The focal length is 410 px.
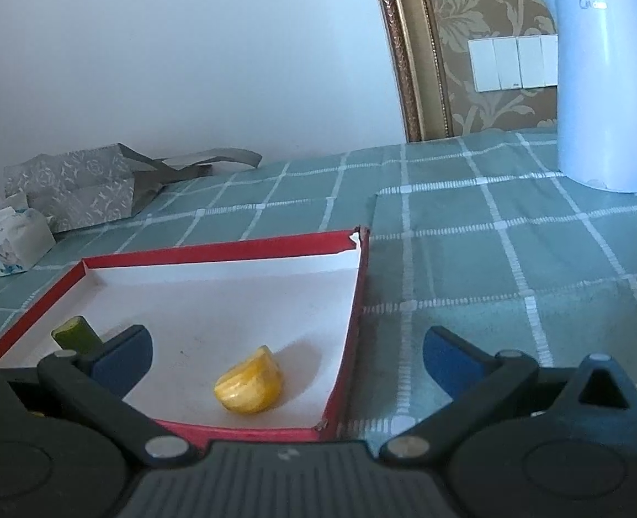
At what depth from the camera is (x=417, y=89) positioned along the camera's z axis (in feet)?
2.054

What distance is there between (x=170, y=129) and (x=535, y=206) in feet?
2.441

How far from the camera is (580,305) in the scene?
0.250 meters

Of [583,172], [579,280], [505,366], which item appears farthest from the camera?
[583,172]

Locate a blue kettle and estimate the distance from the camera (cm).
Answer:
[620,83], 31.2 cm

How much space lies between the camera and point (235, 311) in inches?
13.13

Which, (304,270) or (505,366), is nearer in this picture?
(505,366)

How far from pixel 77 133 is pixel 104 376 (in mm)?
998

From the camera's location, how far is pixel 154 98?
79.5 cm

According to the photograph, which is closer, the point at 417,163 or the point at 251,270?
the point at 251,270

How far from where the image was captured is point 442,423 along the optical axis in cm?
6.6

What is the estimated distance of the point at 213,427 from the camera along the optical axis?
19.4 centimetres

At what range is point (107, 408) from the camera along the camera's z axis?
0.214ft

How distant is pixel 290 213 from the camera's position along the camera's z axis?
1.582 feet

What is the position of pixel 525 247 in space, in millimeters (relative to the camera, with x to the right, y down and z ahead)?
(181, -8, 326)

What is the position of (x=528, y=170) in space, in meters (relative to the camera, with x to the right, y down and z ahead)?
(0.258, -0.103, 0.447)

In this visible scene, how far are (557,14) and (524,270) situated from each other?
0.987 ft

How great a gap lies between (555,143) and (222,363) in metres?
0.516
